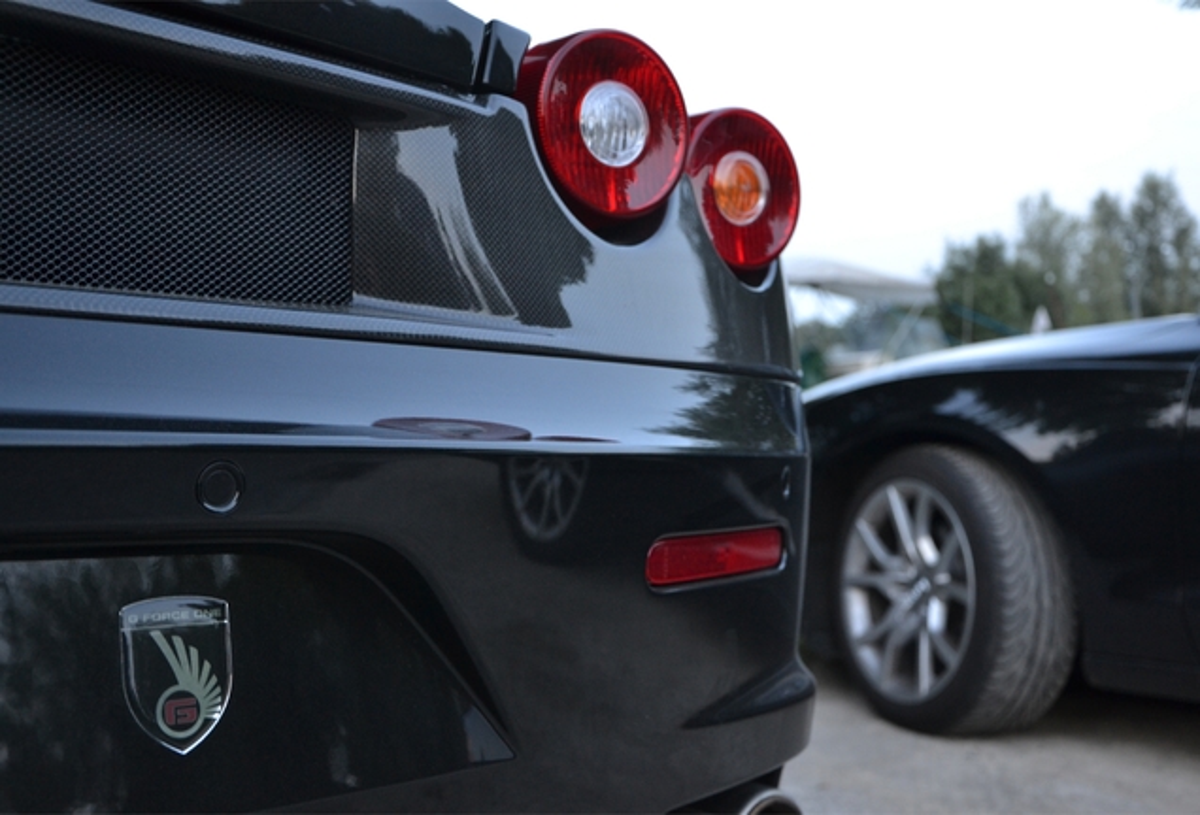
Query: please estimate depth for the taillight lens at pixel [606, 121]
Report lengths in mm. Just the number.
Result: 1846
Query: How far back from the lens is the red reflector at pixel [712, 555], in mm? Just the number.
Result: 1870
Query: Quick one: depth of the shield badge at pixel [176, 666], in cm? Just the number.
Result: 161.2
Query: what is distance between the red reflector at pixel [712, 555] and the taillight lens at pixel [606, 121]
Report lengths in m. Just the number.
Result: 0.463
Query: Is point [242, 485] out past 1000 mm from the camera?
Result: yes
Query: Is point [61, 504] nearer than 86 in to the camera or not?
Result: yes
